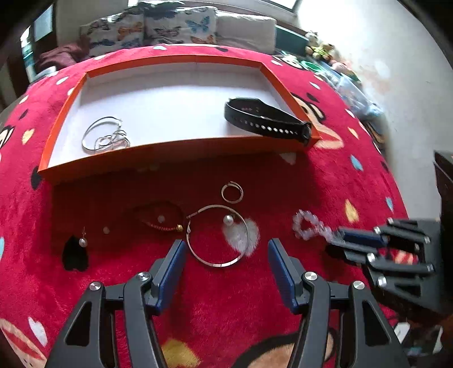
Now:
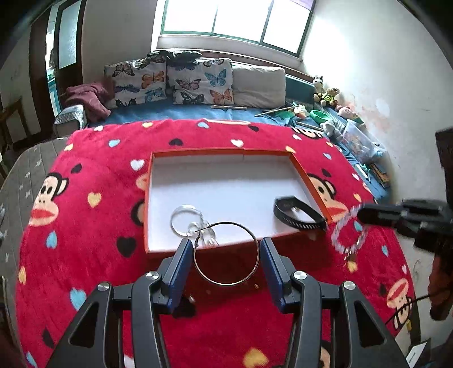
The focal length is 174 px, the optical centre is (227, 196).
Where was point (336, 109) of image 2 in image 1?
[330, 64]
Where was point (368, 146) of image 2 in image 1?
[364, 103]
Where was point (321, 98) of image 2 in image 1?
[314, 51]
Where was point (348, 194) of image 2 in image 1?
[341, 126]
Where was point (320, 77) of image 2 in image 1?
[315, 32]
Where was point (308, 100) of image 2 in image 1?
[299, 52]
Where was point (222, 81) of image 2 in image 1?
[205, 28]
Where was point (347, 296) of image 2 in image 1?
on the gripper
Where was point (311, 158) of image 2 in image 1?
[293, 81]
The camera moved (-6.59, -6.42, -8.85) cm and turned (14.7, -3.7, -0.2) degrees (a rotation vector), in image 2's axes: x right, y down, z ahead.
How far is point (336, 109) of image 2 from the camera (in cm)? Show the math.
In image 1: (330, 64)
Lens distortion: too large to triangulate
Depth: about 150.1 cm
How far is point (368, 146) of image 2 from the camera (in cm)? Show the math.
In image 1: (364, 103)
Lens distortion: too large to triangulate
Depth: about 110.2 cm
